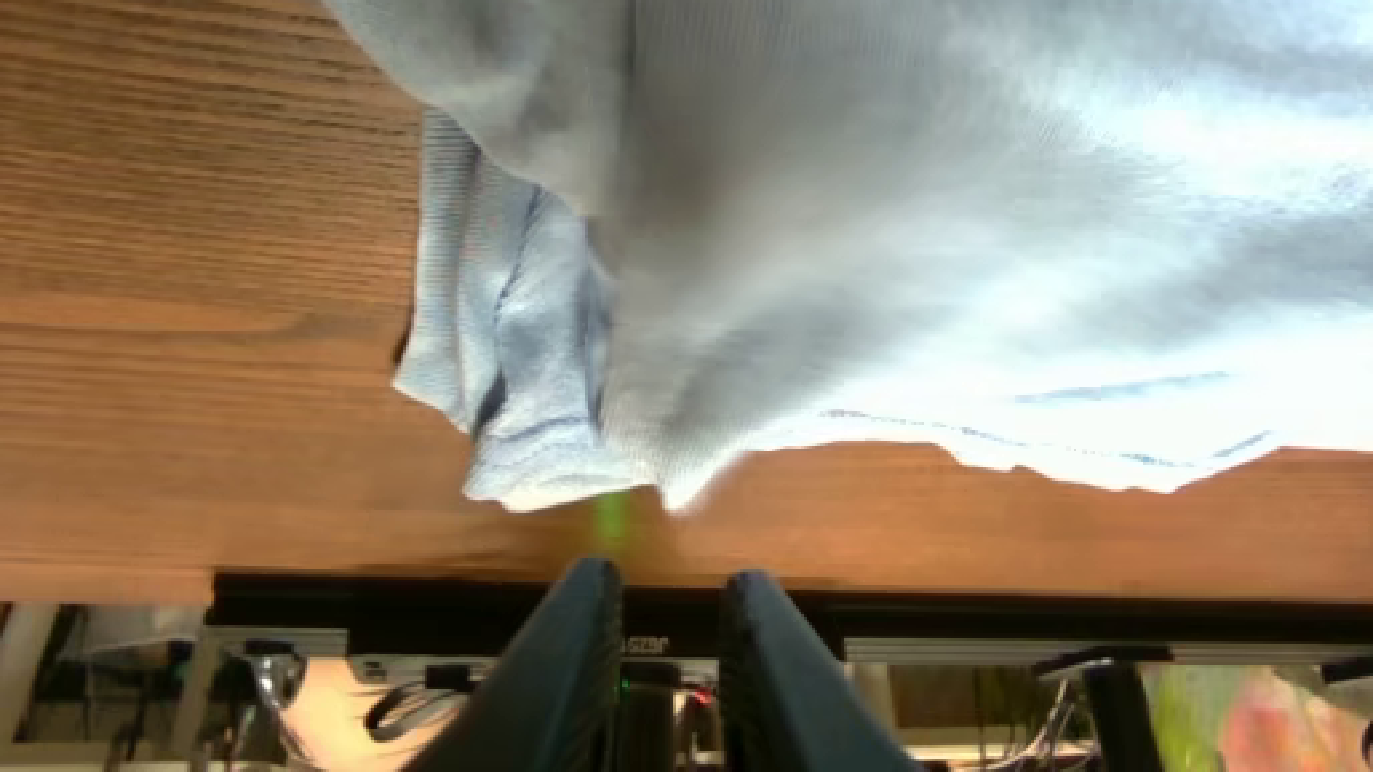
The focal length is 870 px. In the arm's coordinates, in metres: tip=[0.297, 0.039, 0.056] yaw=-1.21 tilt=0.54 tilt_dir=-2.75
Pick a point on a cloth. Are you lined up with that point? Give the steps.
Cloth: at (989, 113)
Where the gripper would land: (665, 148)
Offset right in the picture: about 0.039 m
Offset up in the picture: about 0.024 m
Picture right, in the arm's axes = (cos(yaw), sin(yaw)) = (cos(-1.21), sin(-1.21)) = (0.353, -0.936)
Picture up, in the arm's axes = (-sin(yaw), cos(yaw)) = (0.936, 0.353)
Move = offset right * picture right + offset up * picture up = 0.039 * (0.353, -0.936) + 0.024 * (0.936, 0.353) = (0.036, -0.028) m
Target = tip + move = (0.297, 0.039) + (0.036, -0.028) = (0.333, 0.011) m
Distance to move = sqrt(0.036^2 + (-0.028)^2) = 0.046 m
Lined up (within 0.02 m)? 0.046 >= 0.02, so no
